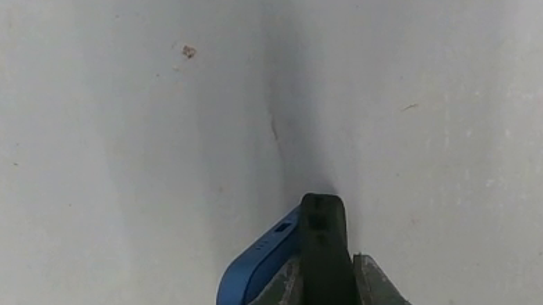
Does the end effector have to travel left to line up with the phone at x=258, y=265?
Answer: yes
